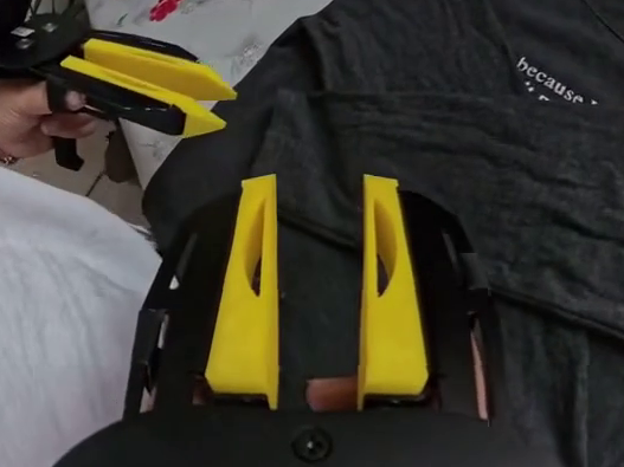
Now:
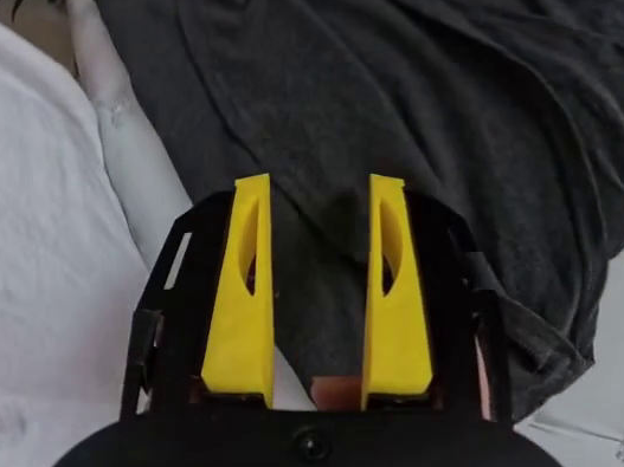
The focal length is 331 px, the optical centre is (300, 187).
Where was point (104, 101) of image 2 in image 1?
hidden
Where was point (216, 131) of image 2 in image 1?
hidden
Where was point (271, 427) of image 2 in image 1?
on the gripper
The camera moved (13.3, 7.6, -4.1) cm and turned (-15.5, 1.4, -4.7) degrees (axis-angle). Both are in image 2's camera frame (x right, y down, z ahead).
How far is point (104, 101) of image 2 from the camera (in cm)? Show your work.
Same point in image 1: hidden, so can't triangulate
Estimated depth: about 30.4 cm
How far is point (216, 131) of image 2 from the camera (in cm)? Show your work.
Same point in image 1: hidden, so can't triangulate
Estimated depth: about 24.2 cm
